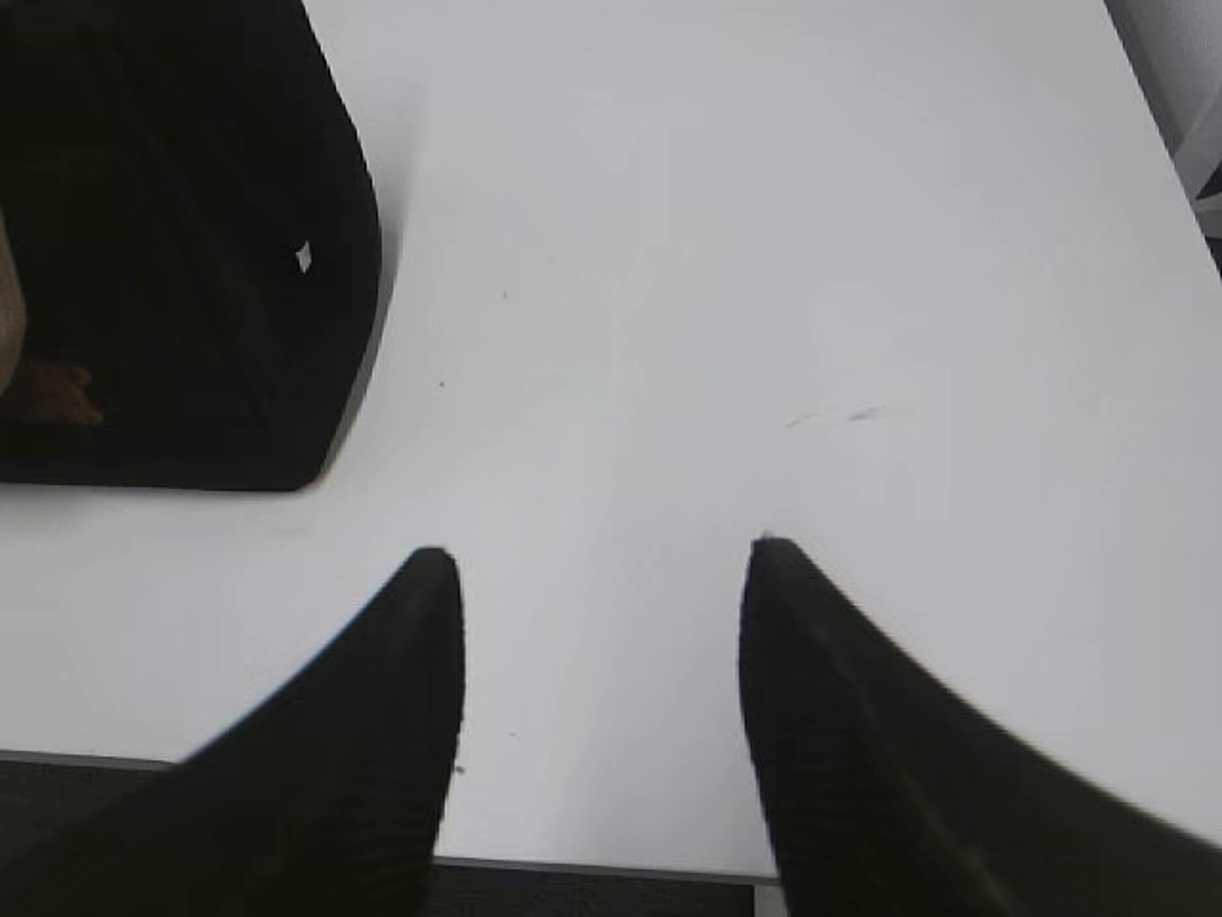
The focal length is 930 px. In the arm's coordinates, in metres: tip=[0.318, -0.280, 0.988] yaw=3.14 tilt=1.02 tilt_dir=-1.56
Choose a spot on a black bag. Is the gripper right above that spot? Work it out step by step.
Black bag: pixel (184, 249)
Where the gripper would land: (611, 881)
Error right in the image ≈ -0.130 m
Error up in the image ≈ 0.168 m
Image right, in the arm's axes = (cos(yaw), sin(yaw)) = (cos(3.14), sin(3.14)) = (-1.000, 0.002)
Image up, in the arm's axes = (-sin(yaw), cos(yaw)) = (-0.002, -1.000)
Move = error right × image right + error up × image up = -0.130 × (-1.000, 0.002) + 0.168 × (-0.002, -1.000) = (0.130, -0.168) m
New position = tip + move = (0.318, -0.280) + (0.130, -0.168) = (0.448, -0.448) m
Length of the move = √(0.130² + (-0.168)²) = 0.212 m
Lined up (within 0.02 m)? 0.212 ≥ 0.02, so no
